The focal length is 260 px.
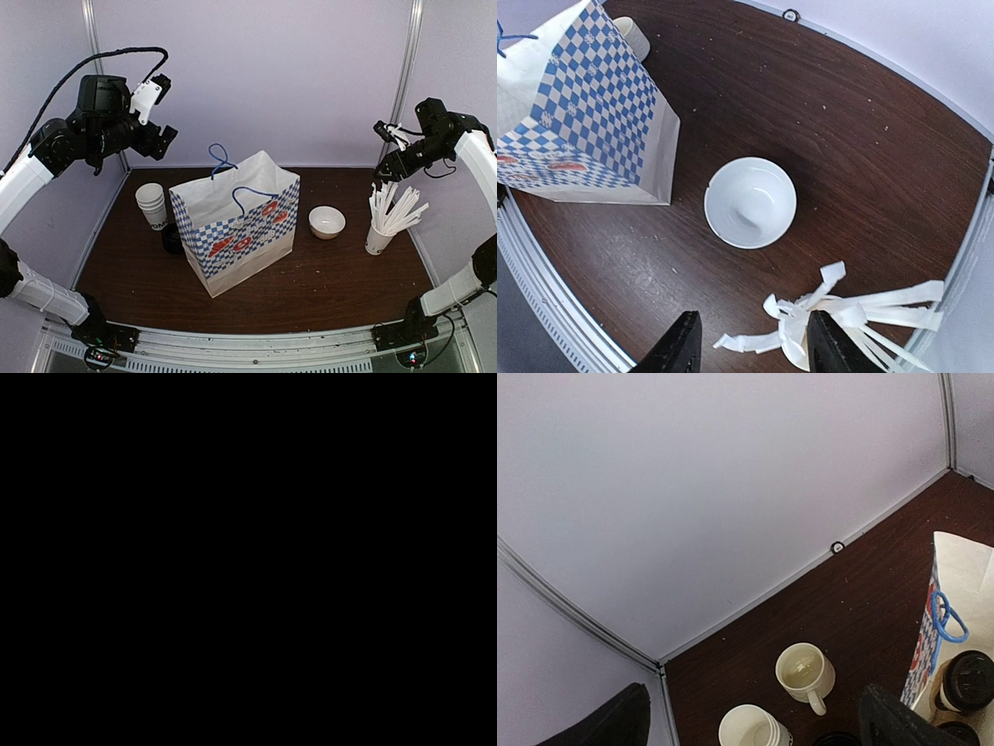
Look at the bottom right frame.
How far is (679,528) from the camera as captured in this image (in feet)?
1.742

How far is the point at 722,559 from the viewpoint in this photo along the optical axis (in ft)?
1.998

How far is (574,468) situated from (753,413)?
357mm

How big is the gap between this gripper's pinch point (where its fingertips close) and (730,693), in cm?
50.6

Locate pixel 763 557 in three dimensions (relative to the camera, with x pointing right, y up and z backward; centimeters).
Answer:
(2.6, 2.4, -64.6)

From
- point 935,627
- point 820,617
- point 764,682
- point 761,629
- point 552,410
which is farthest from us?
point 761,629

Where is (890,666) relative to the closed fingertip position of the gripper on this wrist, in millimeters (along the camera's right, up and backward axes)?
(263, -137, -332)

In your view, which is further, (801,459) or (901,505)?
(901,505)

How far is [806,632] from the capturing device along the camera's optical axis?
0.564m

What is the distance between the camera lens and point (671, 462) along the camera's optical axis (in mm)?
450

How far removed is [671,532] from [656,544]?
0.148ft

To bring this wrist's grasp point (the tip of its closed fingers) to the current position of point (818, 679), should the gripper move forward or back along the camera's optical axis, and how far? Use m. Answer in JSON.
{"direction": "forward", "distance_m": 0.306}

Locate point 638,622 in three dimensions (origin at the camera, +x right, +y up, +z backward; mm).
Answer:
(-296, -141, -621)

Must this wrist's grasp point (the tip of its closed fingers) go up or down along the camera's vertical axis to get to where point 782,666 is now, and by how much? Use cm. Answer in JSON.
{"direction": "down", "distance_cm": 13.3}

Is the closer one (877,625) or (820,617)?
(877,625)

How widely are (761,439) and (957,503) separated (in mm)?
582

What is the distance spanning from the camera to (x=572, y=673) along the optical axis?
1.392 feet

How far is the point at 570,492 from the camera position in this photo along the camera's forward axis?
402 millimetres

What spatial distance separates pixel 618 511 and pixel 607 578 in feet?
0.542

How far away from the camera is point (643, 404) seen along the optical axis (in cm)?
37.0

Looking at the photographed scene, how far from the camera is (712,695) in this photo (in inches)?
21.95

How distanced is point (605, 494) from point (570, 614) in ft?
0.976

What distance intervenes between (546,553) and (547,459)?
20.0 cm

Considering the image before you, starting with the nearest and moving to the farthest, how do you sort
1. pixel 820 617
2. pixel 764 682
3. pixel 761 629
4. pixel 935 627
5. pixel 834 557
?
pixel 935 627 < pixel 764 682 < pixel 820 617 < pixel 761 629 < pixel 834 557

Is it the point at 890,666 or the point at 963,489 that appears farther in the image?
the point at 963,489

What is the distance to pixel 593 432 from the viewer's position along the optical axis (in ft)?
1.189

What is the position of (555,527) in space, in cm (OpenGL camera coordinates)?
(-39.9, 7.9, -42.2)
